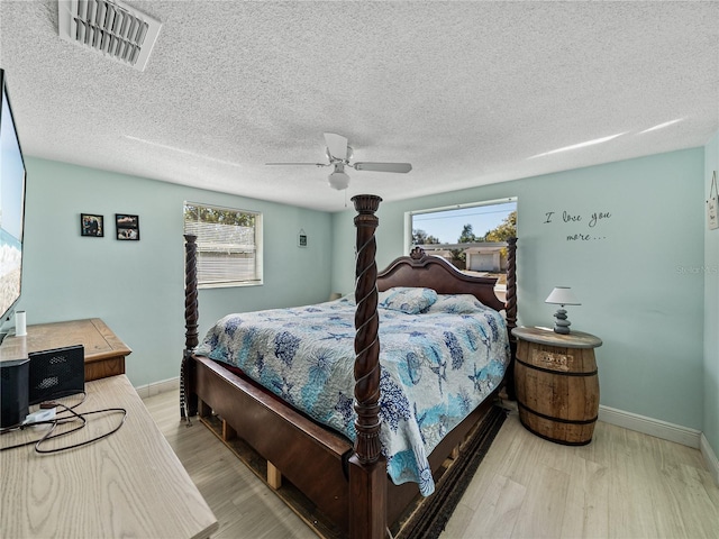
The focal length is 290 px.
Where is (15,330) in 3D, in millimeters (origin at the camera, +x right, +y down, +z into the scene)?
(-2388, 425, 2035)

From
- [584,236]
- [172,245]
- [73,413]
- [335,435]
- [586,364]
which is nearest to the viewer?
[73,413]

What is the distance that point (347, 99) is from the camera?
5.38ft

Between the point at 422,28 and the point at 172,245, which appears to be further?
the point at 172,245

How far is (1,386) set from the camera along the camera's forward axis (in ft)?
3.03

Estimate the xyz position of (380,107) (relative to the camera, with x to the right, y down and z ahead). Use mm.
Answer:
(121, -947, 1713)

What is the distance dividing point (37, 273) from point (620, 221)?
507cm

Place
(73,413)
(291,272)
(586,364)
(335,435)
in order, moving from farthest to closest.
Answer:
1. (291,272)
2. (586,364)
3. (335,435)
4. (73,413)

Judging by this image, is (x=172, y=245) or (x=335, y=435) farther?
(x=172, y=245)

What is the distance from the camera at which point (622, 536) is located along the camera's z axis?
1.50 metres

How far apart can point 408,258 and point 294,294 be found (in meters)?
1.91

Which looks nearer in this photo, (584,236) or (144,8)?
(144,8)

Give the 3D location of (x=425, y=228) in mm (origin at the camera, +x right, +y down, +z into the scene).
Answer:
(903, -563, 4031)

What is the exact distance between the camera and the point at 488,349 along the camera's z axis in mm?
2502

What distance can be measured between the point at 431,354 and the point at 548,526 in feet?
3.40

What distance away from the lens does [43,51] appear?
1.27 meters

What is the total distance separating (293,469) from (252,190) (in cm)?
299

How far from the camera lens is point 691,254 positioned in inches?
90.0

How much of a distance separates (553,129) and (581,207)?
1154mm

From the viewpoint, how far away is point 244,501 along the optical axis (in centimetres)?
173

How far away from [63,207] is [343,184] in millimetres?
2555

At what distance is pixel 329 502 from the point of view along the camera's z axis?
4.81ft

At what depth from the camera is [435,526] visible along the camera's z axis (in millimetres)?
1560
